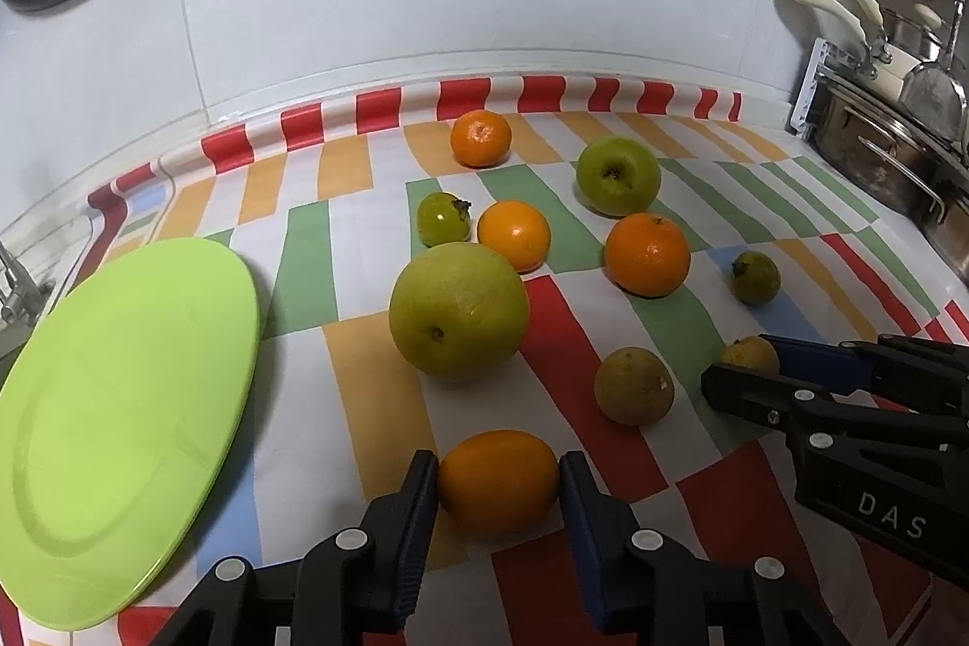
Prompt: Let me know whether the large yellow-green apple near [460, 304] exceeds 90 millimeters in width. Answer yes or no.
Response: no

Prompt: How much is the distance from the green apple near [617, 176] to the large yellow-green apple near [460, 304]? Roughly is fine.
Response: Estimated: 137 millimeters.

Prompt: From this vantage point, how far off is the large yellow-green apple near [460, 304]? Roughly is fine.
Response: 128 millimeters or so.

